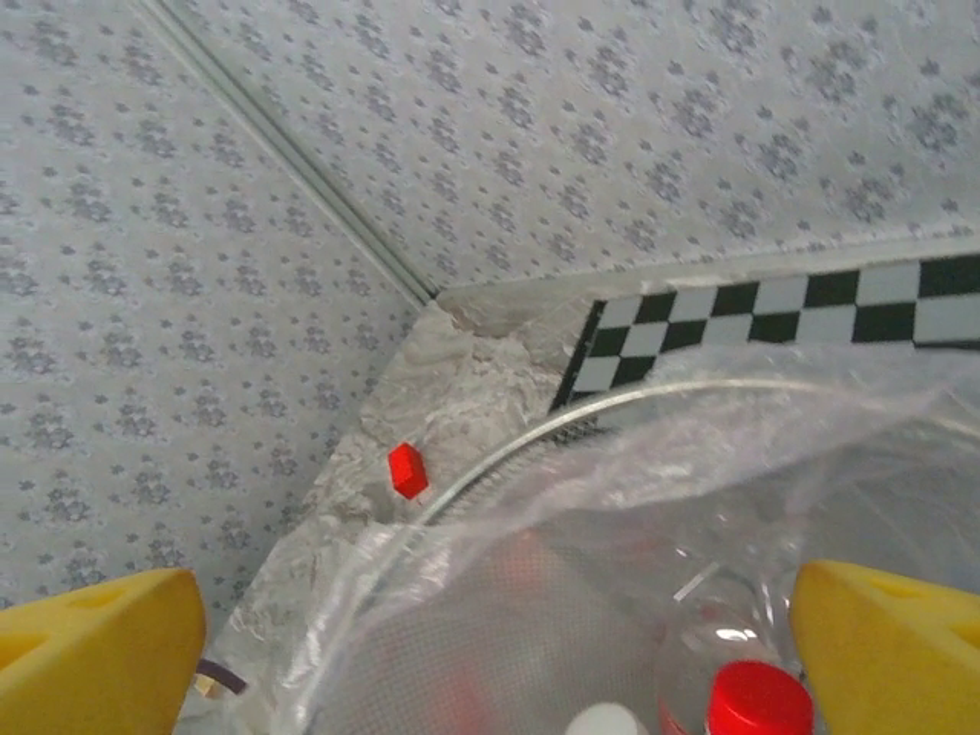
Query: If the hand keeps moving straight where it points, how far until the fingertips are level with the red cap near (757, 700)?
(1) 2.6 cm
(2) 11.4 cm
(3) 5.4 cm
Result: (3) 5.4 cm
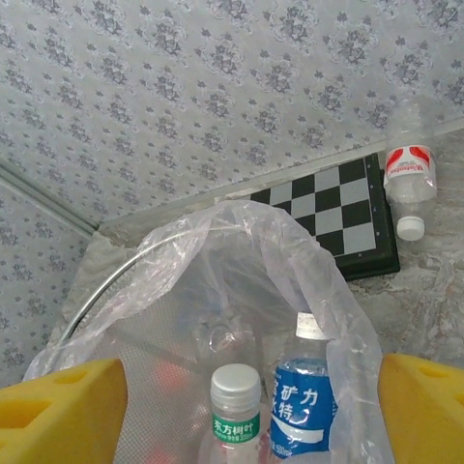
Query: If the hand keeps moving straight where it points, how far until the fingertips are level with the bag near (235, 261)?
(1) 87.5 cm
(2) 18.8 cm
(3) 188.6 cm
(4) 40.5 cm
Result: (2) 18.8 cm
